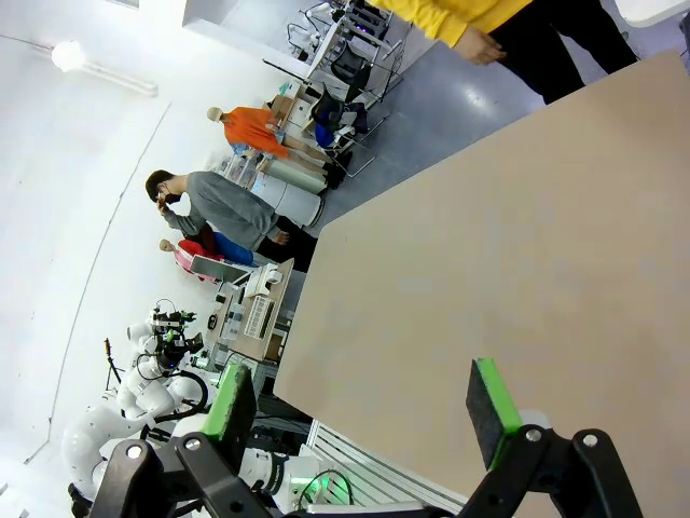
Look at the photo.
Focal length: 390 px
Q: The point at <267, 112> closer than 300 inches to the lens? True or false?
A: True
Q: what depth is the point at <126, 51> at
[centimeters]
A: 329.2 centimeters
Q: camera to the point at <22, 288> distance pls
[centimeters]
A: 298.7 centimeters
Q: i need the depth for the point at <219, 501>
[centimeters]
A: 7.2 centimeters
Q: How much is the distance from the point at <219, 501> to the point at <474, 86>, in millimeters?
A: 2906 millimeters
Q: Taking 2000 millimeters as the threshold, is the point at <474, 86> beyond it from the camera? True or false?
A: True
